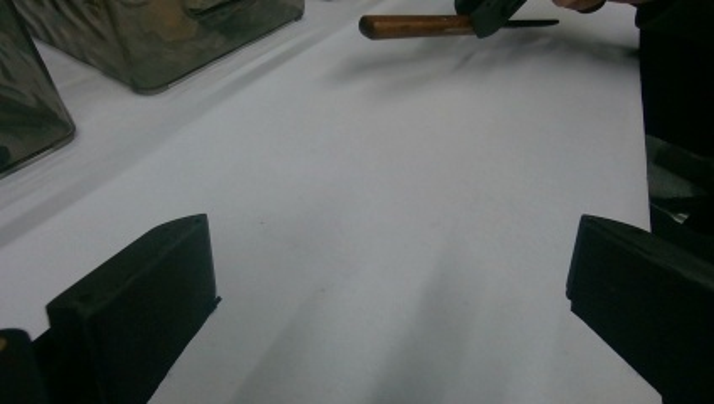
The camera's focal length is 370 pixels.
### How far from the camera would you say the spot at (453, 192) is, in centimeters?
Approximately 18.0 cm.

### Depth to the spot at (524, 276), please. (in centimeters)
That's 15.3 cm.

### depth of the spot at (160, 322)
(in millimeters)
About 68 mm.

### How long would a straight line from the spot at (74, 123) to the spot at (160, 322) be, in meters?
About 0.148 m, straight-line.

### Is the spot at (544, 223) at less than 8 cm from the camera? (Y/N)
N.

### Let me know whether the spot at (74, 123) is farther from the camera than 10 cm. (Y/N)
Y.

